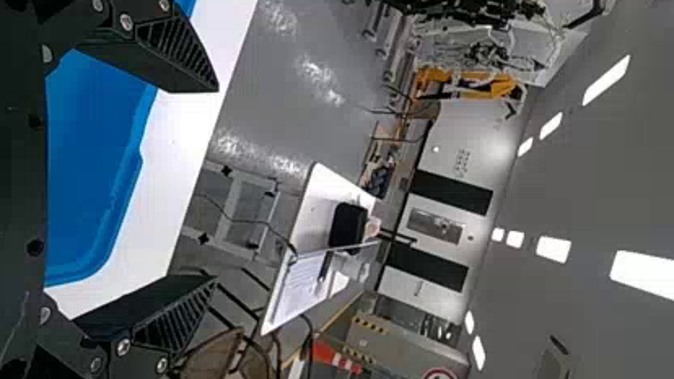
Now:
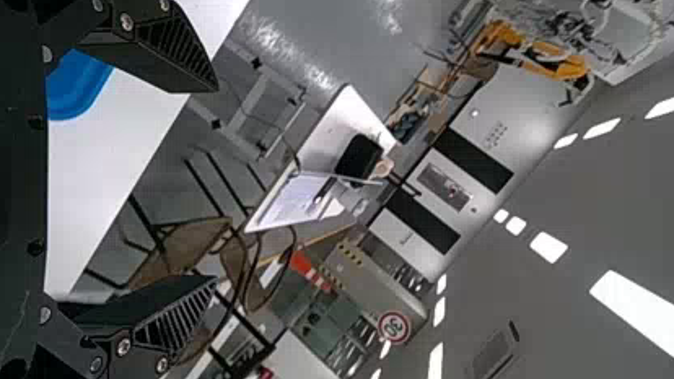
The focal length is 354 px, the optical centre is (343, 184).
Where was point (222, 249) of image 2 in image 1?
[240, 364]
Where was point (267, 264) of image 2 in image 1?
[290, 363]
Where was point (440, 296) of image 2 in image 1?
[473, 336]
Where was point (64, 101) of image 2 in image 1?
[85, 261]
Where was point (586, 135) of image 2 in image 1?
[541, 136]
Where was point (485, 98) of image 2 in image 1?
[440, 133]
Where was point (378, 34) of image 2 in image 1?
[325, 110]
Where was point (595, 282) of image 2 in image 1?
[611, 266]
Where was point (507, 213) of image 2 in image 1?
[502, 230]
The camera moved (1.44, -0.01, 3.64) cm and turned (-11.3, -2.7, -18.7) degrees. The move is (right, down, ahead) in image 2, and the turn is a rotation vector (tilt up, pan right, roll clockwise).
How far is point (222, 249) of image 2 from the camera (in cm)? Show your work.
In image 1: (240, 364)
Lens distortion: small
With the camera's turn undone = (240, 364) rotated by (11.3, 2.7, 18.7) degrees = (227, 247)
Parallax in x = 227 − 222 = 5 px, too small to triangulate
Depth by eye ≈ 191.4 cm
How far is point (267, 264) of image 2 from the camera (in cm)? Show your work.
In image 1: (290, 363)
Lens distortion: small
With the camera's turn undone = (290, 363) rotated by (11.3, 2.7, 18.7) degrees = (270, 261)
Parallax in x = 270 − 267 = 3 px, too small to triangulate
Depth by eye ≈ 461.1 cm
